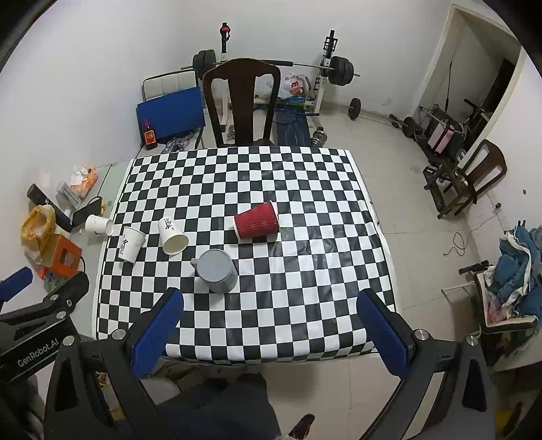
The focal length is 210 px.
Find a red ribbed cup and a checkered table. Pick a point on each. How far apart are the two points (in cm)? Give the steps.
Red ribbed cup: pixel (256, 221), depth ≈ 51.2 cm
Checkered table: pixel (271, 304), depth ≈ 48.2 cm
Difference in the image plane ≈ 20.3 cm
Depth difference = 51.2 - 48.2 = 3.0 cm
Straight-line distance = √(difference in the image plane² + depth difference²) = √(20.3² + 3.0²) = 20.5 cm
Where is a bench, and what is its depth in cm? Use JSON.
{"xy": [293, 131], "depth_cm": 170.8}
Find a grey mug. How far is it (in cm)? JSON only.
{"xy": [216, 270], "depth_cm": 41.6}
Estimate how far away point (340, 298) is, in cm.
49.8
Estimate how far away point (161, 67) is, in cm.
114.6
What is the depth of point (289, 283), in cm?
51.1
